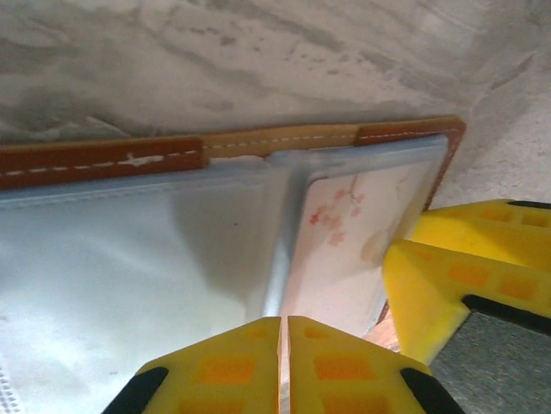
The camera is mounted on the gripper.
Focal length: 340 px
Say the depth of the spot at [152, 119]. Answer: About 62 mm.
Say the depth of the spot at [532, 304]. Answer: About 82 mm.
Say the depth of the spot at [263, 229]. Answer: About 87 mm.
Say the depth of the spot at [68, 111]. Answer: About 54 mm.
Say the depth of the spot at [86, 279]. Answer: About 68 mm.
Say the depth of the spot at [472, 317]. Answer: About 83 mm.
